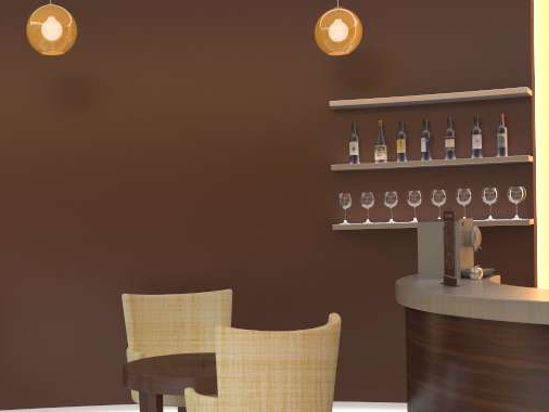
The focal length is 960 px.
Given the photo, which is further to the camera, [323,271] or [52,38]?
[323,271]

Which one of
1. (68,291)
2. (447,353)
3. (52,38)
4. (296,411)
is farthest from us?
(68,291)

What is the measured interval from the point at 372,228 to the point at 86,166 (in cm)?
214

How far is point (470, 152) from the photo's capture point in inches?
273

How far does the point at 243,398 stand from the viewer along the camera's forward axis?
14.1 ft

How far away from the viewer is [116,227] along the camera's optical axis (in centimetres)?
710

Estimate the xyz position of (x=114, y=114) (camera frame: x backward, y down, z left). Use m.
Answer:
(-7.10, -0.68, 1.19)

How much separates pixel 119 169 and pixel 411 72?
2.21 meters

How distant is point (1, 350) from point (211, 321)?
5.67ft

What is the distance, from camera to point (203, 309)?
639 centimetres

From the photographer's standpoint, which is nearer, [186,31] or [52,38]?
[52,38]

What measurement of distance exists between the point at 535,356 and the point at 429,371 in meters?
0.74

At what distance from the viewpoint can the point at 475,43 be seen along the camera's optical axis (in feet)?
22.7

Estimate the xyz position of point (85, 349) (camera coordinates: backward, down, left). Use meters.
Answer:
(-7.06, 1.07, 1.41)

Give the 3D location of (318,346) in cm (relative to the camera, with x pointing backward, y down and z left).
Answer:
(-440, 64, -20)

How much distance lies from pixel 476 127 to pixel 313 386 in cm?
299

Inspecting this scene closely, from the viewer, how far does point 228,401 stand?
14.1ft

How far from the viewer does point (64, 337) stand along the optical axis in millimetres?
7032

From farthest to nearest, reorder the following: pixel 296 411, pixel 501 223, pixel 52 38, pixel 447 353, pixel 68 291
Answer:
pixel 68 291, pixel 501 223, pixel 52 38, pixel 447 353, pixel 296 411

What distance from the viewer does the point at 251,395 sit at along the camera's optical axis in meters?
4.29

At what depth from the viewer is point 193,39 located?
7.16m

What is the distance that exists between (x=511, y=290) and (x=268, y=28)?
3.12m

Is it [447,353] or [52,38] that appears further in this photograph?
[52,38]
